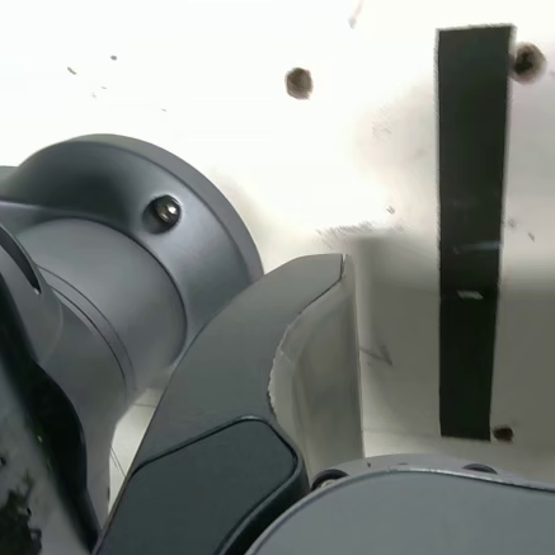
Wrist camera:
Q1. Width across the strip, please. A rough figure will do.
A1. 19 mm

